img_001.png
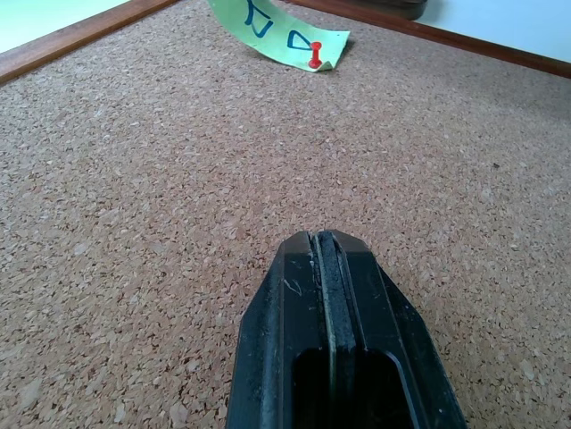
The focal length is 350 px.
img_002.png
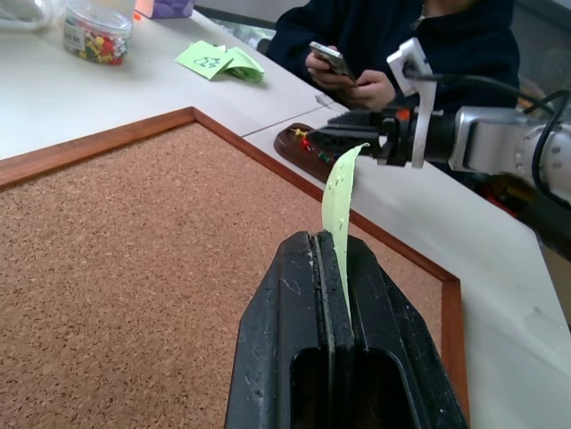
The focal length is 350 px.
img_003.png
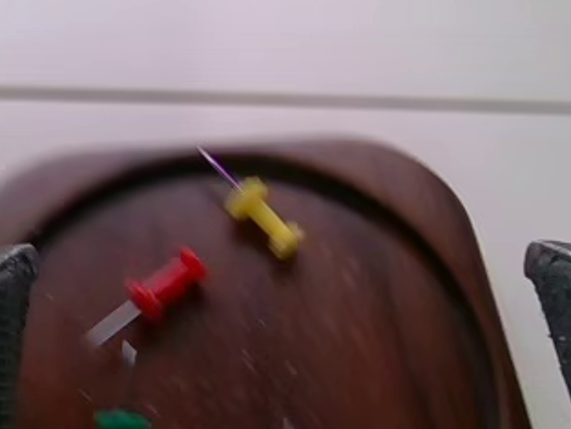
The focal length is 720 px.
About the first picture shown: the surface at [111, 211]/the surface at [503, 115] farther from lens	surface at [503, 115]
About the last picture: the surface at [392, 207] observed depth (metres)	0.176
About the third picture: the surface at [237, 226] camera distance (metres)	0.172
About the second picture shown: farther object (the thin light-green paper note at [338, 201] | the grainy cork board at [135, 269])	grainy cork board
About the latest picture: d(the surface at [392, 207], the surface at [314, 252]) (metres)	0.022
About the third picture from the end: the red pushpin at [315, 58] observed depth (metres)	0.186
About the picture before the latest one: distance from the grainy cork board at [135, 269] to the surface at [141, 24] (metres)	0.468
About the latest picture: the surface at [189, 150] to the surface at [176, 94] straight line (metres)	0.025
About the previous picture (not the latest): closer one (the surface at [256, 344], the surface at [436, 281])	surface at [256, 344]
